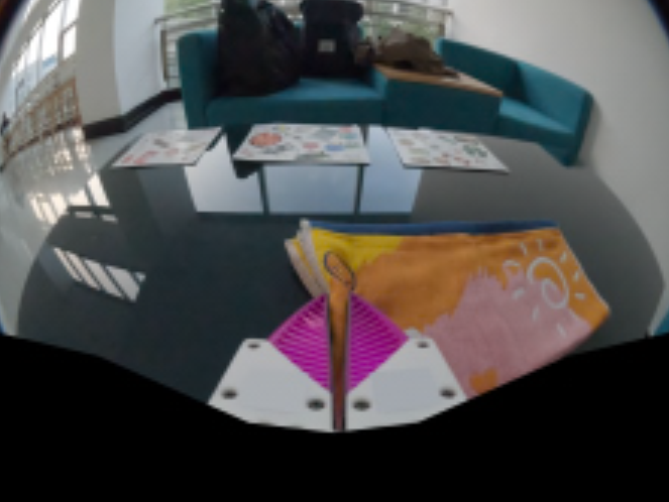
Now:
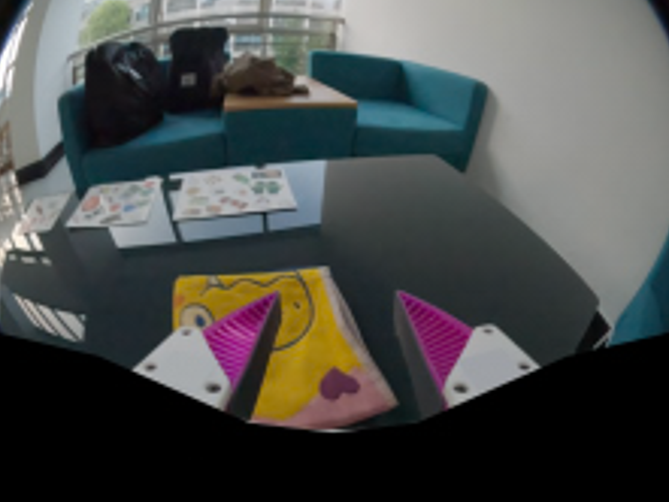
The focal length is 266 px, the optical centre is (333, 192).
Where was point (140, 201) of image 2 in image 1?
[345, 143]
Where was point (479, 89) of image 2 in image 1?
[587, 98]
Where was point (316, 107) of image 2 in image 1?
[468, 90]
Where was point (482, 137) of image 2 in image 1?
[587, 143]
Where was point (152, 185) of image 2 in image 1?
[352, 132]
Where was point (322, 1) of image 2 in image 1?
out of view
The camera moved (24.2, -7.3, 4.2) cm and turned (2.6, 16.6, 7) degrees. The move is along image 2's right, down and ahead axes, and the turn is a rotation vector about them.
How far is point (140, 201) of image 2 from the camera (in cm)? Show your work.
Match in image 1: (345, 143)
Lens distortion: too large to triangulate
Estimated depth ≈ 39.3 cm
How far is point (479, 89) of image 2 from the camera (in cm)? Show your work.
Match in image 1: (587, 98)
Lens distortion: too large to triangulate
Estimated depth ≈ 101.7 cm
